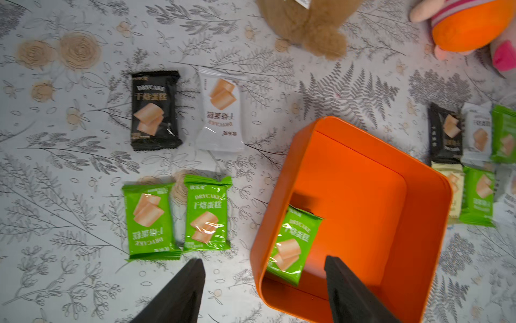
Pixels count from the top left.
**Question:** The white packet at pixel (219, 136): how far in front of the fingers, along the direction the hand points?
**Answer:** roughly 13.7 cm

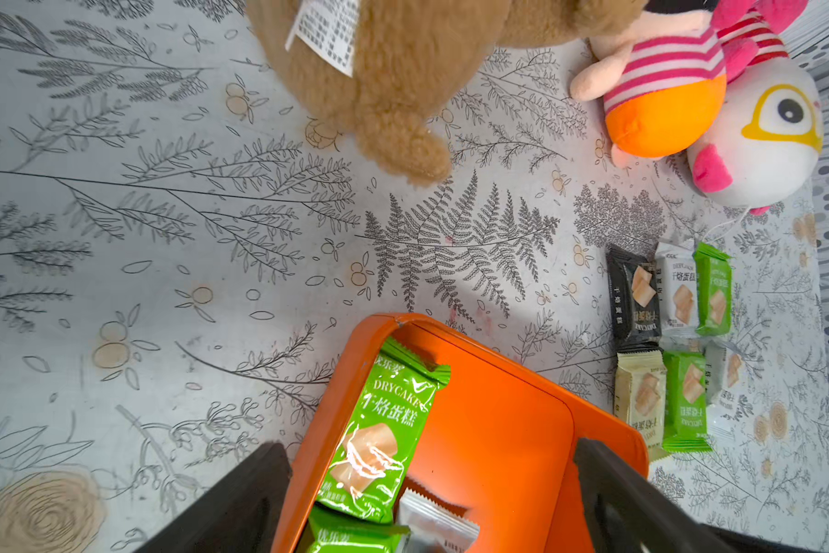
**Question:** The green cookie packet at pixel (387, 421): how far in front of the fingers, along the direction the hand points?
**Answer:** roughly 4.5 cm

